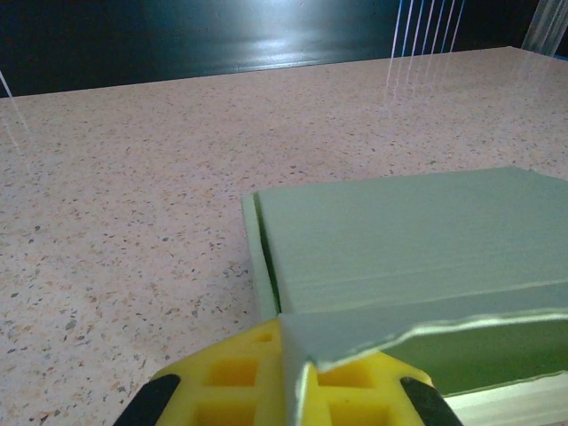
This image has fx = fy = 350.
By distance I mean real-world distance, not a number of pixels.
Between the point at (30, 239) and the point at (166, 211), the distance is 7.6 cm.
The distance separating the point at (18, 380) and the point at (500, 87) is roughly 51.1 cm.
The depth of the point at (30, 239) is 19.7 cm.
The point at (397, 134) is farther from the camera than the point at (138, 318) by 15.3 cm.
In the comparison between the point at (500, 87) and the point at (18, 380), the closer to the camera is the point at (18, 380).
